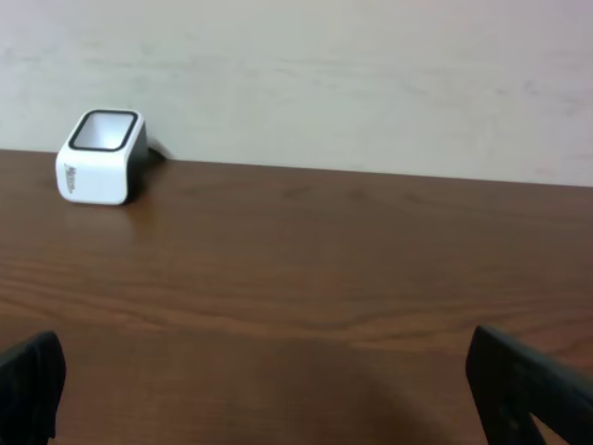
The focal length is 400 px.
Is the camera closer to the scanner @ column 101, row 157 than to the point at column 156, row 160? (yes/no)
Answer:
yes
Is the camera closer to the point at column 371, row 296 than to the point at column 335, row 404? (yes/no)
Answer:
no
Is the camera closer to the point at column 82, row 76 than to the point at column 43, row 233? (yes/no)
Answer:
no
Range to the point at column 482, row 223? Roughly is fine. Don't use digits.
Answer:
five hundred one millimetres
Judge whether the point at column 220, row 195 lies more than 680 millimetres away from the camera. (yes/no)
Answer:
no
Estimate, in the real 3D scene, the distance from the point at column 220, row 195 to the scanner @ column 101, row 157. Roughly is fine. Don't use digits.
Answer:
one hundred forty-eight millimetres
